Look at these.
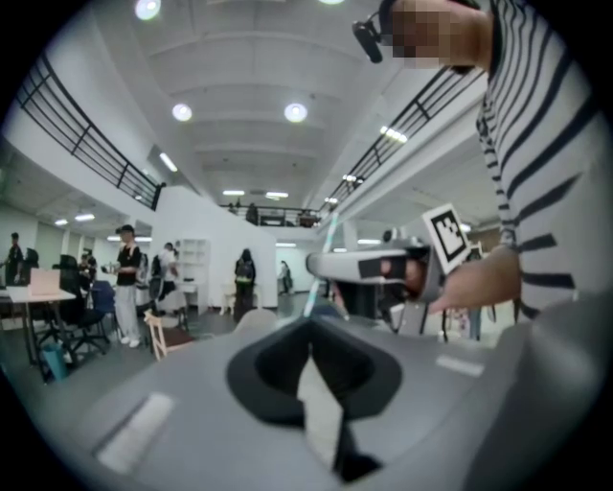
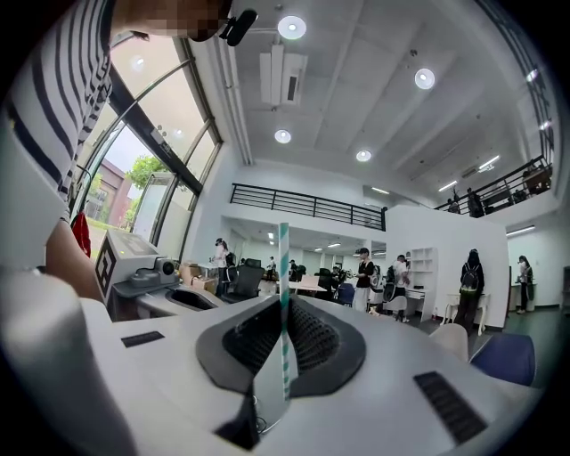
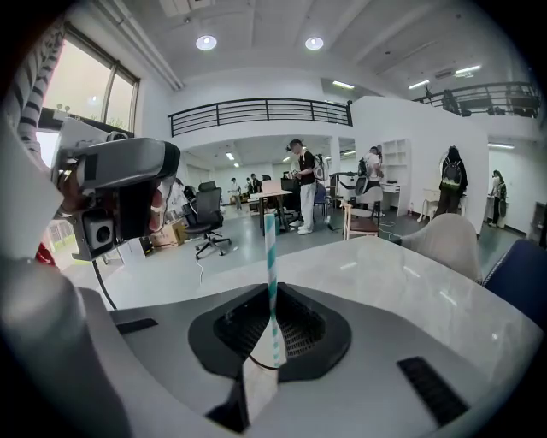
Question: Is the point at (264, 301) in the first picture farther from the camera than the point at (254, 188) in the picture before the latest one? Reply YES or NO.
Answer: NO

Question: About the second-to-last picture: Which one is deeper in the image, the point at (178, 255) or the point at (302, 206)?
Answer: the point at (302, 206)

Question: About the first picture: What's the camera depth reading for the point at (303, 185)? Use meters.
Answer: ~7.80 m

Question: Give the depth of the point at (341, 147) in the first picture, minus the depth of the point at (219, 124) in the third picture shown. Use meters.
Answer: 1.02 m

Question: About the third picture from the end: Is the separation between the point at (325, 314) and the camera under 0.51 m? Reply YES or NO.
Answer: NO

